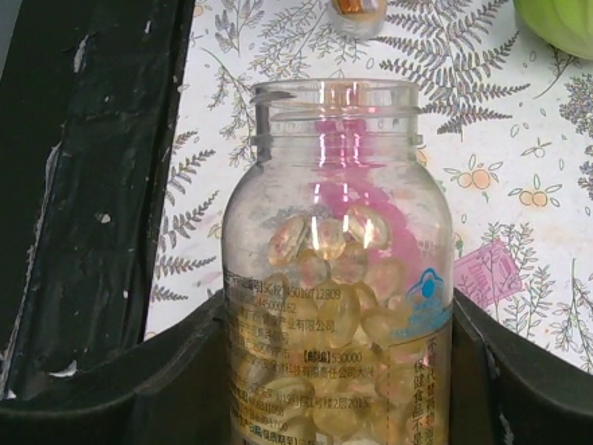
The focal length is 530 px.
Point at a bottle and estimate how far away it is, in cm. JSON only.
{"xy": [336, 234], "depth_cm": 9.7}
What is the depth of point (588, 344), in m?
0.286
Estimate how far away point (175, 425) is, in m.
0.083
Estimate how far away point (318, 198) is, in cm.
9.9
